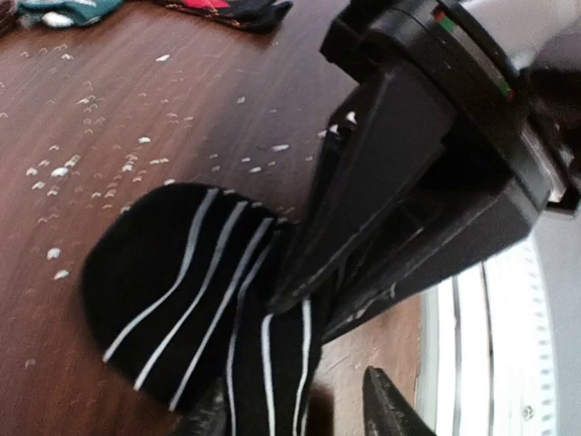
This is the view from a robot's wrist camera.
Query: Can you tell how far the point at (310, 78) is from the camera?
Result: 8.0 in.
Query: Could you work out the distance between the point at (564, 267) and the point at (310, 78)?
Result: 11.3 in.
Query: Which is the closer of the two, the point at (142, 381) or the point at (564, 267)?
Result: The point at (142, 381).
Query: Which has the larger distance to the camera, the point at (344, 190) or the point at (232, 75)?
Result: The point at (232, 75).
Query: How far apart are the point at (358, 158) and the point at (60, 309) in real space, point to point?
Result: 4.4 in.
